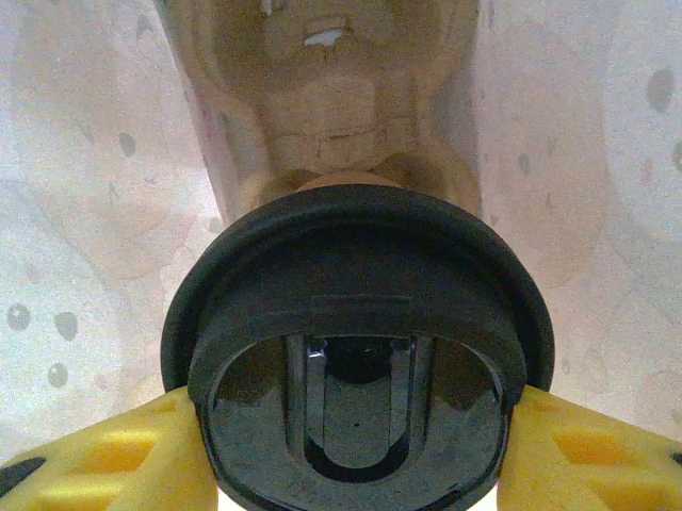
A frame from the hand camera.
**Question:** distance from camera to pixel (415, 482)? Answer in m.
**Answer:** I'd estimate 0.083 metres.

**Question:** If I'm looking through this camera, how far away is pixel (330, 467)? Answer in m.
**Answer:** That's 0.082 metres.

**Question:** Estimate the distance between the camera and pixel (642, 430). Answer in m.
**Answer:** Looks like 0.068 metres.

**Question:** What's the depth to pixel (429, 489)? Answer in m.
**Answer:** About 0.084 metres.

**Question:** How far back from the lens is pixel (244, 315)? Answer in m.
**Answer:** It's about 0.071 metres away.

